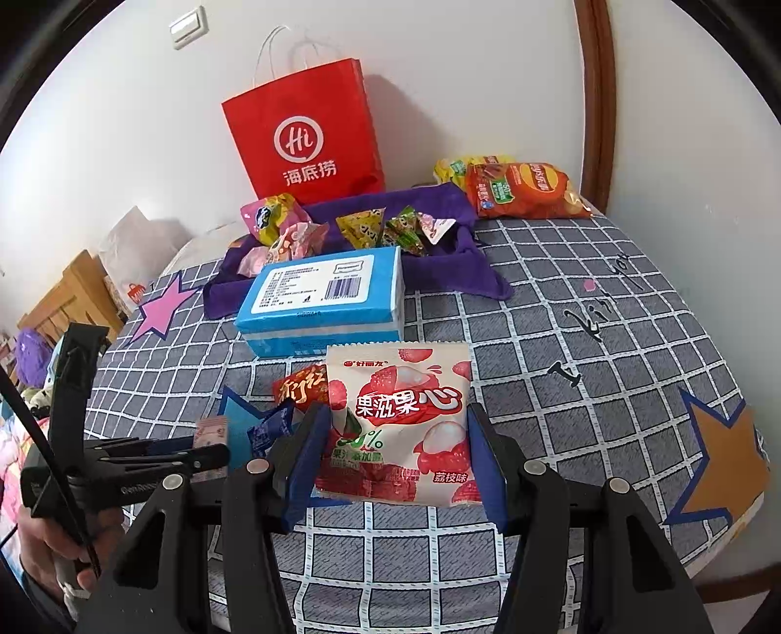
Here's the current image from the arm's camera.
the pale pink packet at (397, 445) breadth = 51 millimeters
more distant of the blue box at (302, 307) / the purple fleece cloth at (457, 265) = the purple fleece cloth
